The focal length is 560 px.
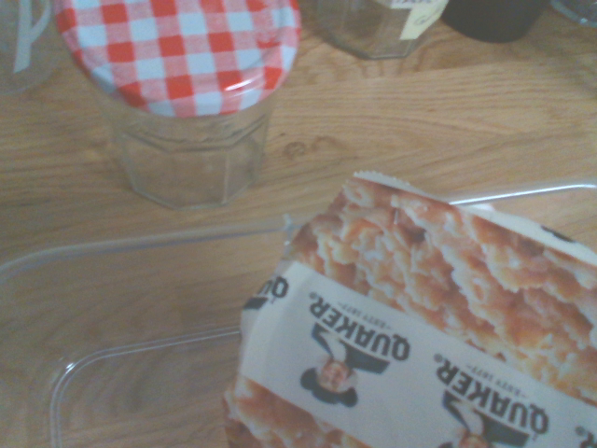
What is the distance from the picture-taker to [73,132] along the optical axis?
13.16 inches

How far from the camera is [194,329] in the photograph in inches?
11.77

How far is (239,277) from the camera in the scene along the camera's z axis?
1.028 feet

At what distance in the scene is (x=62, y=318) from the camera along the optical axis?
29.3 centimetres

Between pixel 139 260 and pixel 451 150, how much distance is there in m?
0.20

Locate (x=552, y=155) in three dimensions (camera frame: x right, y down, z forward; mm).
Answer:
(162, -40, 365)

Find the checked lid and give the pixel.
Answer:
(187, 56)

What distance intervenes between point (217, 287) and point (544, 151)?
224mm

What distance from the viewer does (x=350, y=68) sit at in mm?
375

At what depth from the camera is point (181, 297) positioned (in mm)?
305

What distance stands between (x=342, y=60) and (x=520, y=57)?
129mm

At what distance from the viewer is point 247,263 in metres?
0.32

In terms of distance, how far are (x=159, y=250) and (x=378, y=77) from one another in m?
0.18

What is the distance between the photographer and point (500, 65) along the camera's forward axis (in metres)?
0.39

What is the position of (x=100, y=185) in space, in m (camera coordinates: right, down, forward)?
(-0.113, -0.019, 0.323)
